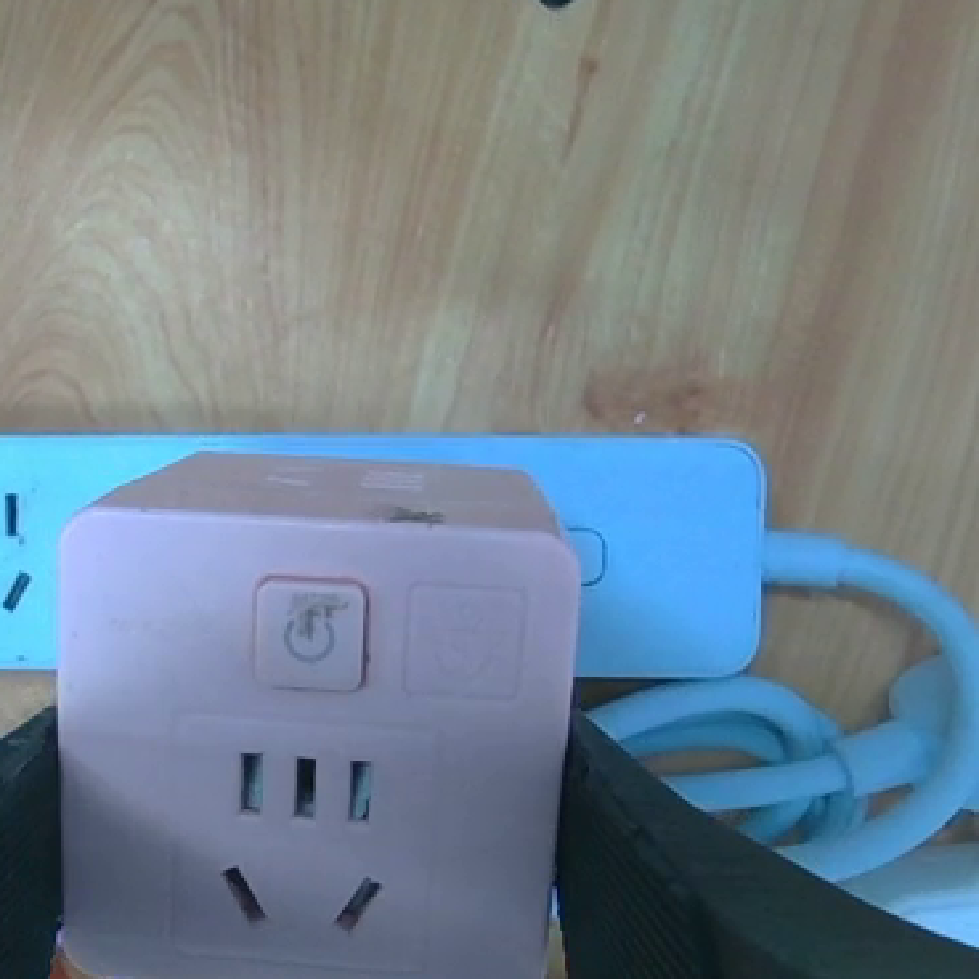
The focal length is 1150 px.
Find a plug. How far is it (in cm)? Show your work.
Location: (317, 606)
Edge pixels: (60, 706), (562, 745)
Apparent span = sqrt((562 - 60)^2 + (745 - 706)^2) = 504 px
True span: about 5.7 cm
Depth = focal length * true span / apparent span = 1150 * 5.7 / 504 = 13.0 cm
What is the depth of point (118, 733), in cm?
13.0
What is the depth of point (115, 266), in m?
0.23
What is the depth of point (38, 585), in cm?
21.2
